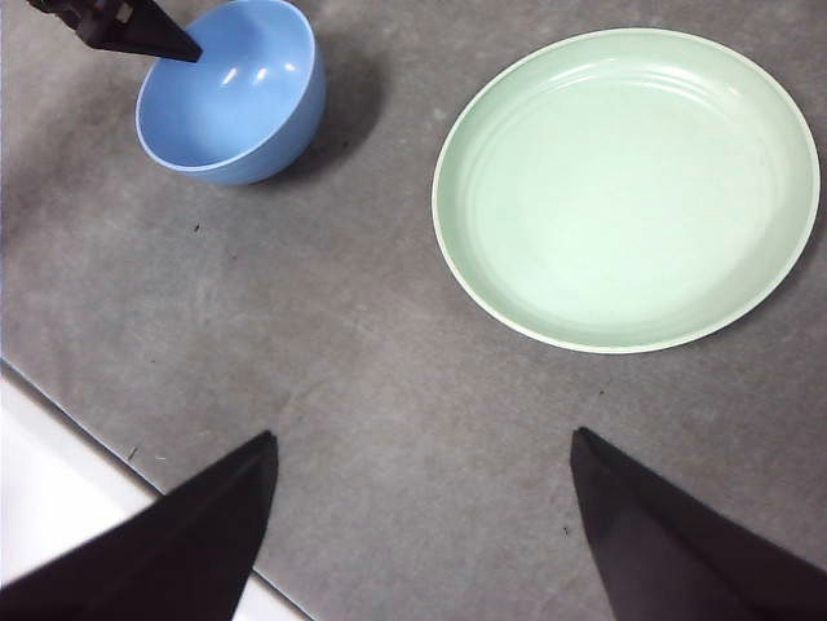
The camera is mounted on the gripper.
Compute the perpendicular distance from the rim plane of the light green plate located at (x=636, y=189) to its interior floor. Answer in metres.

0.021

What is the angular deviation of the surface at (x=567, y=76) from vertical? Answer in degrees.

50

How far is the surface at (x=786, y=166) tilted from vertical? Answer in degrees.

38

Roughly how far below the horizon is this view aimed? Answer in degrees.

65

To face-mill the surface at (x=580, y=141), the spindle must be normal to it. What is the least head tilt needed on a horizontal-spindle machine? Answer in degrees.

87

